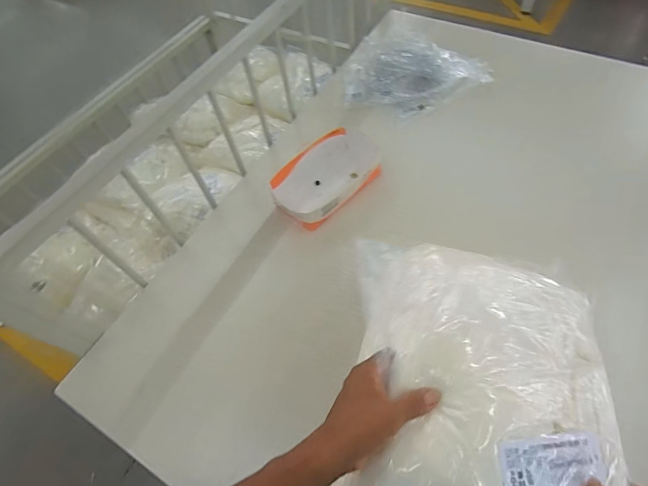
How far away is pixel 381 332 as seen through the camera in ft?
1.44

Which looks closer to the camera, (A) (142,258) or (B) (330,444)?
(B) (330,444)

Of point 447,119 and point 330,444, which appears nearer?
point 330,444

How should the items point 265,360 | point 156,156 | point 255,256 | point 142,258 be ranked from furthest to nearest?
point 156,156
point 142,258
point 255,256
point 265,360

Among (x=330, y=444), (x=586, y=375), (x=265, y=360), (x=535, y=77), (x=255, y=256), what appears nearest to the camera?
(x=330, y=444)

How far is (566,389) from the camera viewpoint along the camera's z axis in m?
0.41

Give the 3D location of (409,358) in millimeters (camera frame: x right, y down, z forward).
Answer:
(92, 123, 410)

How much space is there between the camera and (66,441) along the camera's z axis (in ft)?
4.00

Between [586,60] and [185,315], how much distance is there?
0.95 metres

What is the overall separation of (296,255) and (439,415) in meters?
0.40

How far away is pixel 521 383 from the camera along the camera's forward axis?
15.79 inches

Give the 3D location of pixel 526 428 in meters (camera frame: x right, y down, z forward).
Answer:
(0.203, 0.185, 0.383)

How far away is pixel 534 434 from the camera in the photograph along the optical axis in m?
0.38

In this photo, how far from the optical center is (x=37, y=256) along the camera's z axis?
1057mm

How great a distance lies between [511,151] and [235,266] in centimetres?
59.7

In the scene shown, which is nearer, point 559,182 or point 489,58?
point 559,182

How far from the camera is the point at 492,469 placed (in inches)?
14.13

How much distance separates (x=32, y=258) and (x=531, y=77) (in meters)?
1.30

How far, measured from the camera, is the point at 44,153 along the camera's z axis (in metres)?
1.20

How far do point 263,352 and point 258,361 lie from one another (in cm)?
1.5

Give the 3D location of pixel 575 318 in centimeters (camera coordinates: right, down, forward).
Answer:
(31.2, 9.4, 46.8)

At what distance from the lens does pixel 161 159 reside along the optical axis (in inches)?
48.00

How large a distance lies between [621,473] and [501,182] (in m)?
0.53
